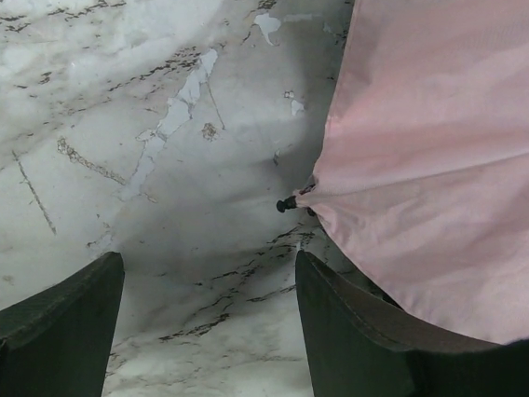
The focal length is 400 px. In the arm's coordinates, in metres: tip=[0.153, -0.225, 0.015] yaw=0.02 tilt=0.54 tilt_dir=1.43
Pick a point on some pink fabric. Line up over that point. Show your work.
Pink fabric: at (464, 197)
Spot straight below the gripper: (207, 252)
Offset right in the picture ≈ 0.097 m
Offset up in the picture ≈ 0.020 m
Picture right, in the arm's axes = (cos(yaw), sin(yaw)) = (cos(0.02), sin(0.02)) = (1.000, 0.020)
Picture up, in the arm's axes = (-sin(yaw), cos(yaw)) = (-0.020, 1.000)
Move = offset right * picture right + offset up * picture up = 0.097 * (1.000, 0.020) + 0.020 * (-0.020, 1.000) = (0.097, 0.022) m
New position = tip + move = (0.153, -0.225) + (0.097, 0.022) = (0.250, -0.203) m
Length of the move = sqrt(0.097^2 + 0.022^2) = 0.099 m
Lined up before the move (within 0.02 m)? 0.099 >= 0.02, so no
